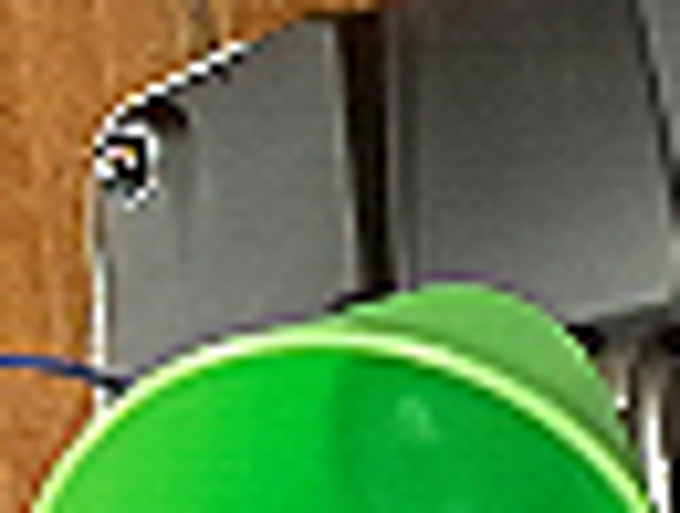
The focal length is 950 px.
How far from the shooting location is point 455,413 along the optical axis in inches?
6.79

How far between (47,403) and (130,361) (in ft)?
1.85

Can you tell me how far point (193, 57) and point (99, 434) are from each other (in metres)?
0.93

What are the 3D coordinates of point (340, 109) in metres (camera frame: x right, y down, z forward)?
(0.001, -0.088, 0.573)

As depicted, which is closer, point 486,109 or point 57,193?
point 486,109

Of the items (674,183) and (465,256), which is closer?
(674,183)

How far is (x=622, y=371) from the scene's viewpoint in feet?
1.40

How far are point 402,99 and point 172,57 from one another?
0.53 metres

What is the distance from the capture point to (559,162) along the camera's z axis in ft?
1.64

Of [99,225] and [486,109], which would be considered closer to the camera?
[486,109]

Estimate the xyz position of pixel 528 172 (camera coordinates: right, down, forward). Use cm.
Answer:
(10.4, -4.6, 51.5)

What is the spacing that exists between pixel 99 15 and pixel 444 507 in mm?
1031

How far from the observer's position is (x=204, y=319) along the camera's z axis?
62.2 centimetres

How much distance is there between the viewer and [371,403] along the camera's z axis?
0.17 metres

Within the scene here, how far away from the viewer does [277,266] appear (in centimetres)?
58.9

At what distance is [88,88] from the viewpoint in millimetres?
1130

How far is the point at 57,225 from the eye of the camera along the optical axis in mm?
1163

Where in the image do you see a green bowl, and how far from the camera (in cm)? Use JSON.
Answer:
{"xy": [340, 497], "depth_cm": 17.9}
